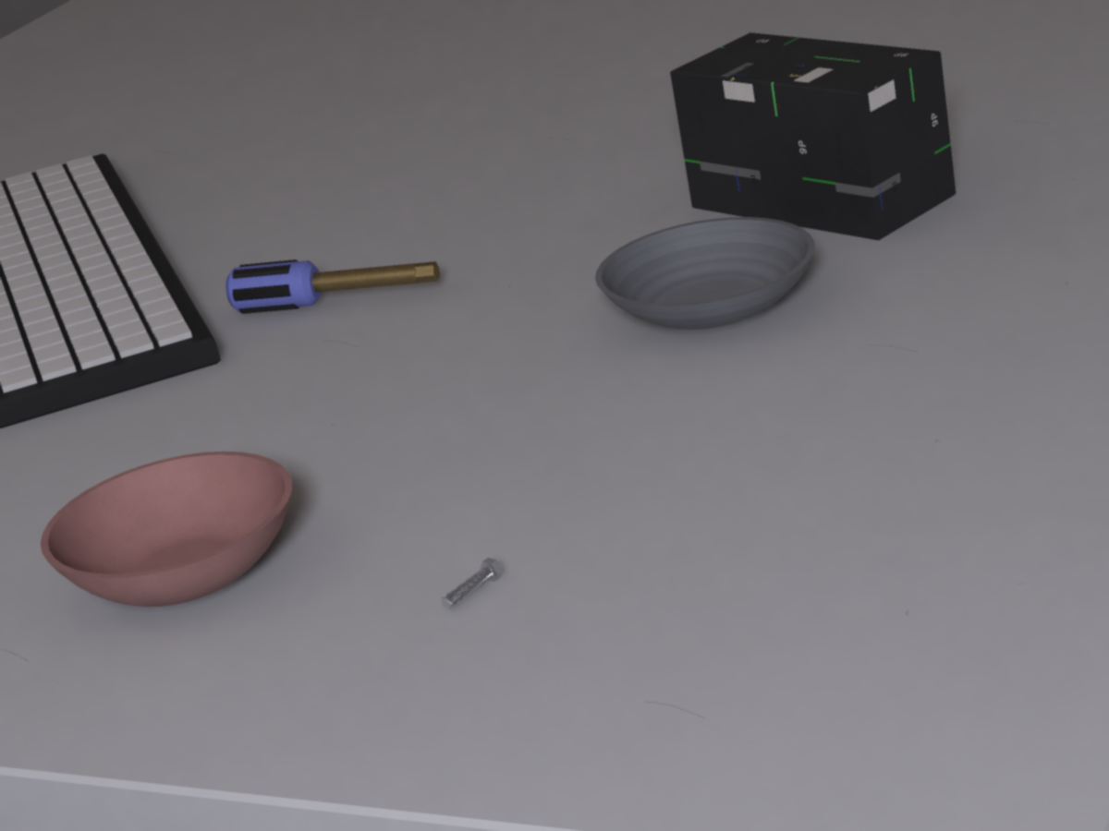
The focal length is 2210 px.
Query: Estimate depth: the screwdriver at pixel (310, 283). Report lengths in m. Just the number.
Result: 1.10
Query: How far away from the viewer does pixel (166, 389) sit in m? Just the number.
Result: 1.05
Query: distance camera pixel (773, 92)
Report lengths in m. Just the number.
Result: 1.06
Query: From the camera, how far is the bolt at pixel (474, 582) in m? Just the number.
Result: 0.82
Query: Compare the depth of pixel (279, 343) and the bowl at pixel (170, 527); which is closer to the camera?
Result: bowl at pixel (170, 527)
